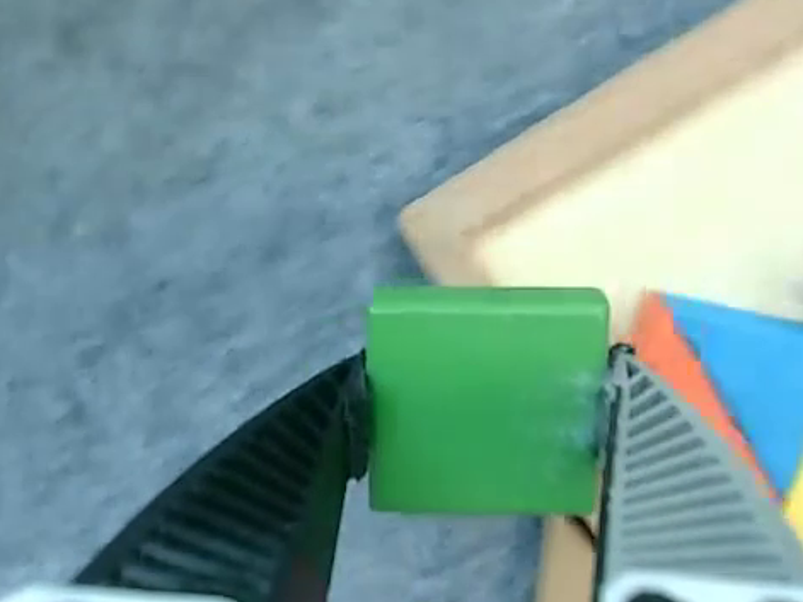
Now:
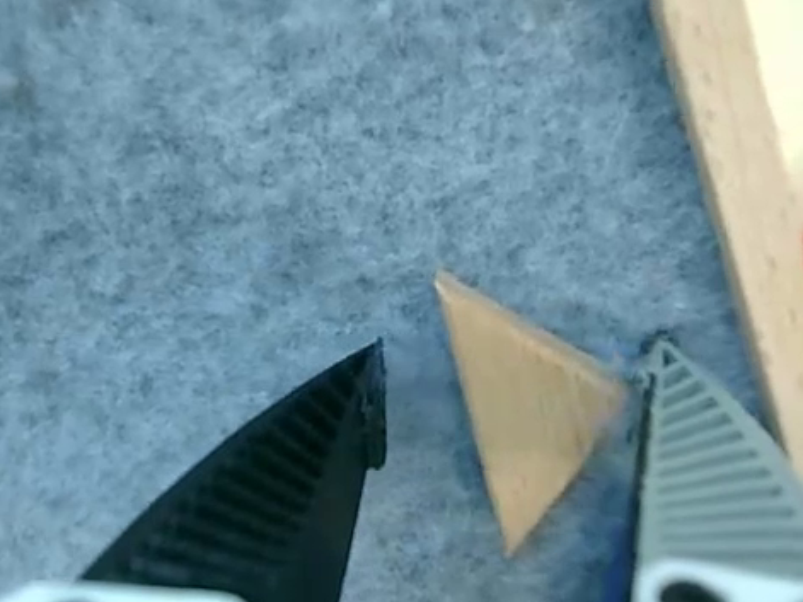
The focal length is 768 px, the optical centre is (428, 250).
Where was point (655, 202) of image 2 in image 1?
hidden
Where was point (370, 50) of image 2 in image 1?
[278, 329]
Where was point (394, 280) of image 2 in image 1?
hidden
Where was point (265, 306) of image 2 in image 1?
hidden
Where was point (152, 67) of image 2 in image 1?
[143, 362]
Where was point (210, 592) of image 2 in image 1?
on the gripper
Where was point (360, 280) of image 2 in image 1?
hidden
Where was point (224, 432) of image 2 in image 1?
hidden
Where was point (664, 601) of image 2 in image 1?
on the gripper
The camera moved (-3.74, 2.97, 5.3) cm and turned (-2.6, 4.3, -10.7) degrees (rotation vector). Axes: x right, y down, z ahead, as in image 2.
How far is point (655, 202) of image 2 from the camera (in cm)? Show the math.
Same point in image 1: hidden, so can't triangulate
Depth by eye ≈ 10.9 cm
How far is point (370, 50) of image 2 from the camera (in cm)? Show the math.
Same point in image 1: (278, 329)
Lens distortion: small
Corrected for the turn = (278, 329) rotated by (2.6, -4.3, 10.7) degrees = (209, 260)
Shift in y = 260 - 50 = 210 px
Pixels from centre = 260 - 250 = 10 px
Depth = (focal length · move down - pixels from centre · move ahead) / shift = (768 · 2.97 - 10 · 5.3) / 210 = (2280.96 - 53) / 210 = 2227.96 / 210 = 10.6 cm
